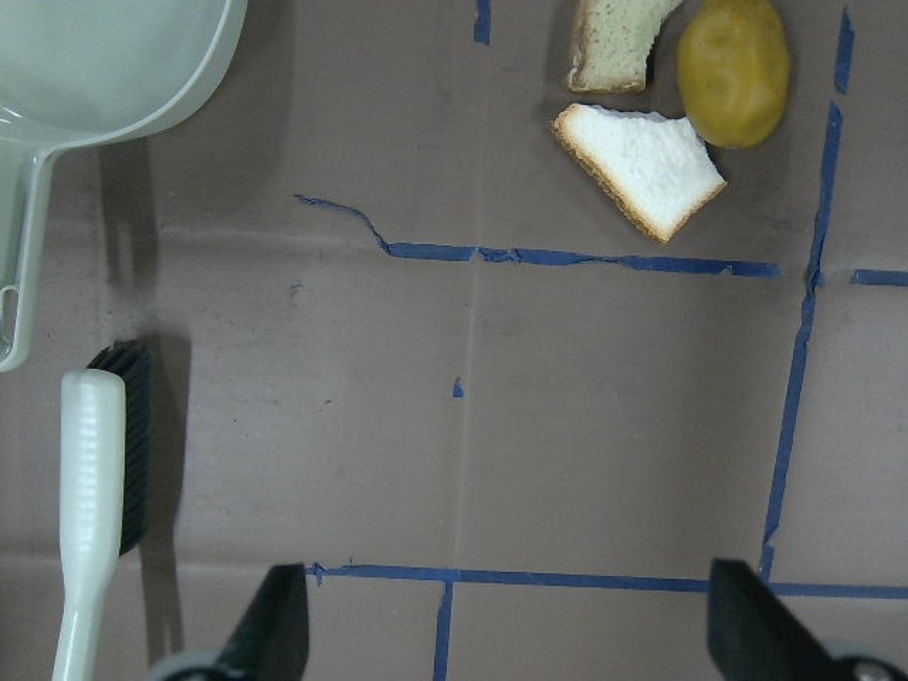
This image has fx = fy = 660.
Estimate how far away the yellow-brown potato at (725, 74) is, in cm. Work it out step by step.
Actual size ≈ 6.4 cm
Edges: (677, 74), (789, 74)
Size in pixels = 789 - 677 = 112 px
Depth = focal length × actual size / size in pixels = 660 × 6.4 / 112 = 37.7 cm
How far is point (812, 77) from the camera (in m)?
0.434
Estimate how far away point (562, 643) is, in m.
0.506
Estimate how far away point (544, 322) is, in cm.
46.1
